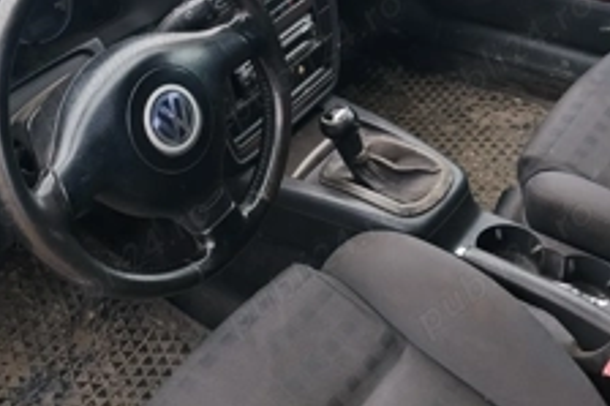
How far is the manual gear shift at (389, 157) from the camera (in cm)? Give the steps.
Opposite edges: (320, 119), (443, 194)
Real size ~ 20.0 cm
Size in pixels = sqrt((443 - 320)**2 + (194 - 119)**2) = 144 px
Focal length ~ 910 px
Distance = focal length * real size / size in pixels = 910 * 20.0 / 144 = 126.4 cm
